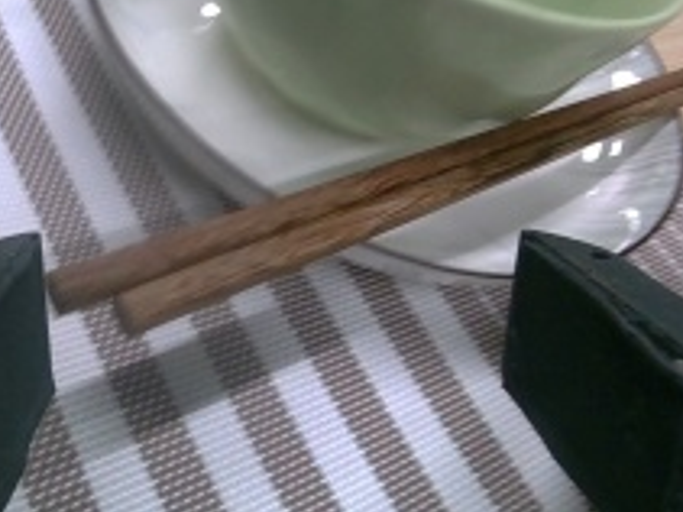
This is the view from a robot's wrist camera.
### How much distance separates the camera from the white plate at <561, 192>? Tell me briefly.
The white plate at <561, 192> is at a depth of 21.8 cm.

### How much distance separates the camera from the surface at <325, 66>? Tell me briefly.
The surface at <325, 66> is at a depth of 15.9 cm.

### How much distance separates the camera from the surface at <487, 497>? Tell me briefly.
The surface at <487, 497> is at a depth of 16.7 cm.

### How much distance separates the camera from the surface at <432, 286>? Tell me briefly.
The surface at <432, 286> is at a depth of 19.4 cm.

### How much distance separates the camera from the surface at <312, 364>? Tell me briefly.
The surface at <312, 364> is at a depth of 16.5 cm.

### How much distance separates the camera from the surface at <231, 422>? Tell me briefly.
The surface at <231, 422> is at a depth of 14.9 cm.

